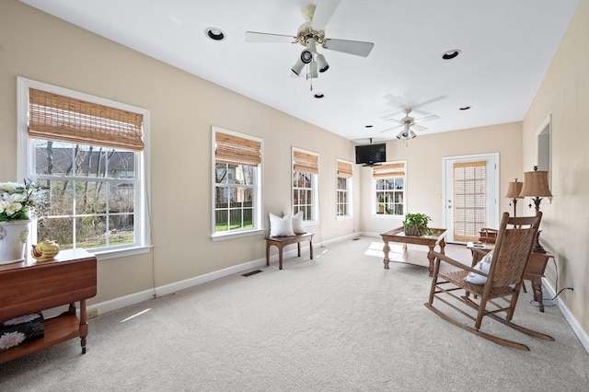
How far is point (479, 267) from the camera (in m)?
2.37
